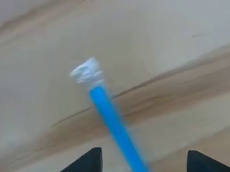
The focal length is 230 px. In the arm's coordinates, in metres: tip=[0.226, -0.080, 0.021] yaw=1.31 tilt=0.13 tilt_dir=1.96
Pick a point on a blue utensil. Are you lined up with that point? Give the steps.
Blue utensil: at (125, 149)
Going straight down, the gripper lands at: (140, 140)
Error right in the image ~ -0.009 m
Error up in the image ~ -0.005 m
Image right, in the arm's axes = (cos(yaw), sin(yaw)) = (cos(1.31), sin(1.31)) = (0.258, 0.966)
Image up, in the arm's axes = (-sin(yaw), cos(yaw)) = (-0.966, 0.258)
Move = error right * image right + error up * image up = -0.009 * (0.258, 0.966) + (-0.005) * (-0.966, 0.258) = (0.003, -0.010) m
New position = tip + move = (0.226, -0.080) + (0.003, -0.010) = (0.229, -0.090) m
Distance to move = sqrt(0.003**2 + (-0.010)**2) = 0.010 m
Lined up (within 0.02 m)? 0.010 < 0.02, so yes
